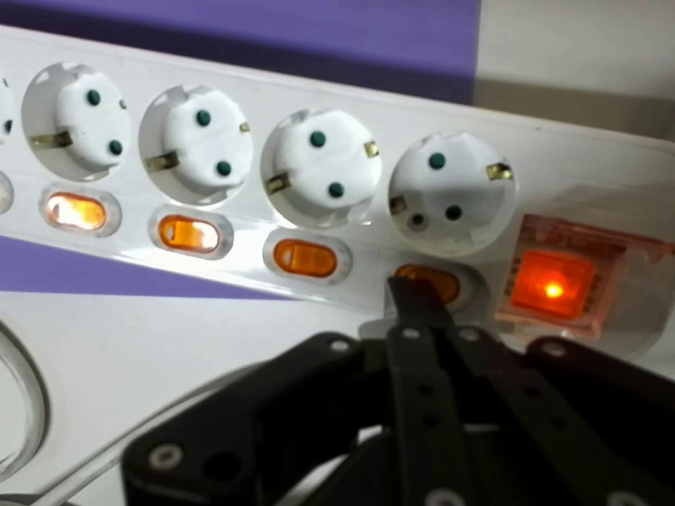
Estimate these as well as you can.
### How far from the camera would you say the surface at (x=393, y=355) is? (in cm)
11.9cm

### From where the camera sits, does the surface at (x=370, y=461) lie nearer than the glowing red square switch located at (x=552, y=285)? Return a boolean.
true

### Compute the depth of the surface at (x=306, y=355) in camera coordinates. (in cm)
11.6cm

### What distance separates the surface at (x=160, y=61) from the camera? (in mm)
162mm

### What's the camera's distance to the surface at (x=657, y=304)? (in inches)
6.5in

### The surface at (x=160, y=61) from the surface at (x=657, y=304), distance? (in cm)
17.3cm

